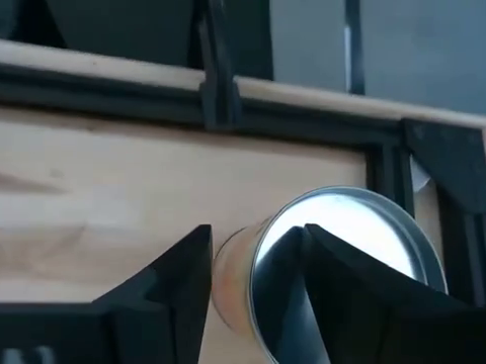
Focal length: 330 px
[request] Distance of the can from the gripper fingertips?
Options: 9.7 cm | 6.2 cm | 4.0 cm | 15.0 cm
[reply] 4.0 cm
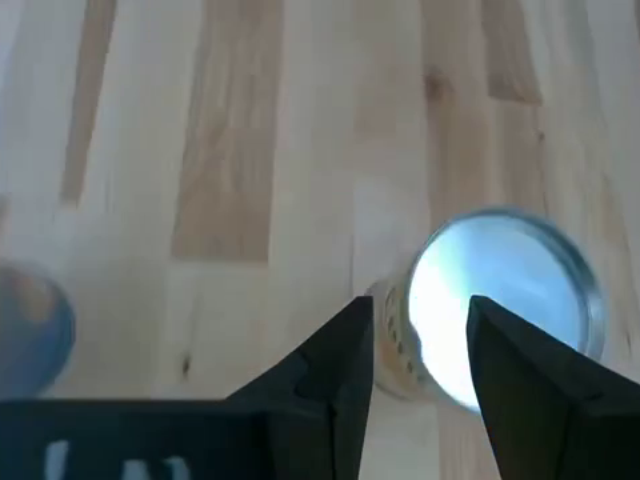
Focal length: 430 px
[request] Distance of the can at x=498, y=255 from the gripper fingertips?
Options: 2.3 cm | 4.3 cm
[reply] 4.3 cm
